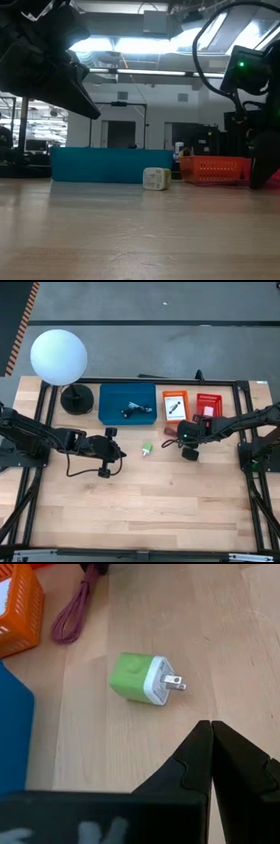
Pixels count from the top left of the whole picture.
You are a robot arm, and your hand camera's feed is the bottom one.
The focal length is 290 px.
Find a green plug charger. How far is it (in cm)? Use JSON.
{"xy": [143, 679], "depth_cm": 21.3}
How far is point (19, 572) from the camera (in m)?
0.296
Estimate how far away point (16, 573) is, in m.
0.290
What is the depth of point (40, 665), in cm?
29.9
